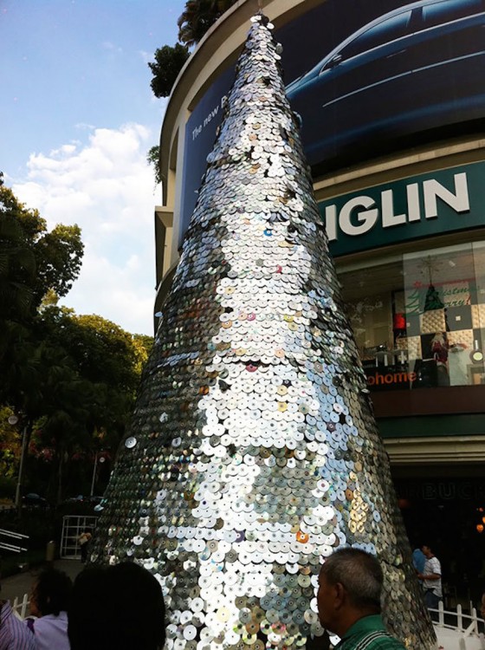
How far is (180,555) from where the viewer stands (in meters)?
2.03

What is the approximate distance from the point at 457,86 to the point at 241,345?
9.34 meters

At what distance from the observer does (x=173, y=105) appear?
17.4m

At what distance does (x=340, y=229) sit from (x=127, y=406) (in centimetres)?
2193

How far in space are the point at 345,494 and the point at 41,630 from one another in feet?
4.68

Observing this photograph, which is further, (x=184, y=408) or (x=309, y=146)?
(x=309, y=146)

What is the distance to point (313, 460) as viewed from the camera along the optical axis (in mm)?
2209

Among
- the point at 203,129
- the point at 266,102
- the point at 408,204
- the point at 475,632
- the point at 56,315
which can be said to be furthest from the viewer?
the point at 56,315

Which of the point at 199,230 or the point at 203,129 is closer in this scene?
the point at 199,230

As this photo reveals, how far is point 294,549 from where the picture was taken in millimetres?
2012

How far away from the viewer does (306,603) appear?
1.95 m

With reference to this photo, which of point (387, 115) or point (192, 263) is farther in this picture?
point (387, 115)

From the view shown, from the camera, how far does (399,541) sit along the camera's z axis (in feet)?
7.63

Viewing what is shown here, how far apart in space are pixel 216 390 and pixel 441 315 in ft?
26.7

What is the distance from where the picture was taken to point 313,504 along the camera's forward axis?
2.11m

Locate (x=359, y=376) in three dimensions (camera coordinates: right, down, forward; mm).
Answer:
(564, 247, 2656)

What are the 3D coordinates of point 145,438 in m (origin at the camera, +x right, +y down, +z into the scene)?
(-0.42, 0.49, 2.40)

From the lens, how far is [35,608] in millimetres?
2518

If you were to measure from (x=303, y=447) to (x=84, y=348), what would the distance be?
28.4 meters

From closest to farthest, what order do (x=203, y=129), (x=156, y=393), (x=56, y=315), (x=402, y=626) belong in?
(x=402, y=626) → (x=156, y=393) → (x=203, y=129) → (x=56, y=315)

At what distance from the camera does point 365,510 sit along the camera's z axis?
7.23ft

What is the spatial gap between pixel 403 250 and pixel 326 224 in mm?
1492

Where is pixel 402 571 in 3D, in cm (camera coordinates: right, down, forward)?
(64, 99, 222)
